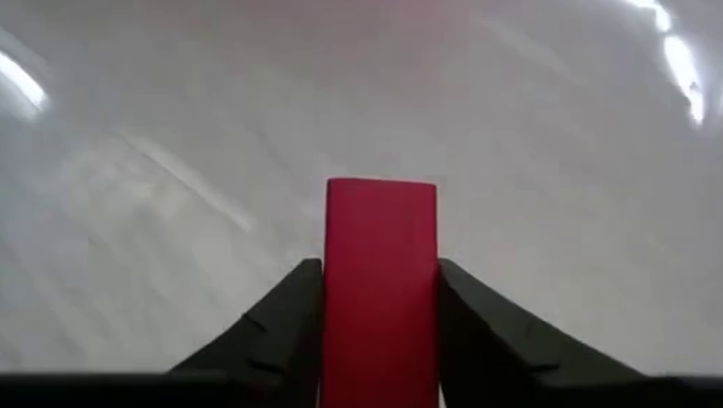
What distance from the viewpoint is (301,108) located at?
0.183 metres

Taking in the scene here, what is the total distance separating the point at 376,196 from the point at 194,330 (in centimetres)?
8.2

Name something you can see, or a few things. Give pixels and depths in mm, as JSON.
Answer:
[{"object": "red block", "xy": [380, 289], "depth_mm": 89}]

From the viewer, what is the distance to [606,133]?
0.189 meters

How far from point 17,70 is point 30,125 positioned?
0.032 meters

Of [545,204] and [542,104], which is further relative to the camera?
[542,104]

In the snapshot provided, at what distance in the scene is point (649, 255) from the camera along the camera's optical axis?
0.164 metres

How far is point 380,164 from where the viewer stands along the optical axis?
0.569ft

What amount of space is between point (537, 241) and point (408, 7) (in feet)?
0.413

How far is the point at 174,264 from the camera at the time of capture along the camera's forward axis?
148mm

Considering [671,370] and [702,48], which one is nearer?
[671,370]

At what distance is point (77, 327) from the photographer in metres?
0.136

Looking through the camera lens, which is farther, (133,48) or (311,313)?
(133,48)

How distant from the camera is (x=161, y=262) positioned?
14.8 cm

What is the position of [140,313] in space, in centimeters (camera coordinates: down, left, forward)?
(3.5, 7.0, 14.0)

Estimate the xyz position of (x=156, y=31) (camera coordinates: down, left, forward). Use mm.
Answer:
(-78, 93, 198)

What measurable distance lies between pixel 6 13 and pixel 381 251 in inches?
8.71

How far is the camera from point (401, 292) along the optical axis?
9.0 centimetres
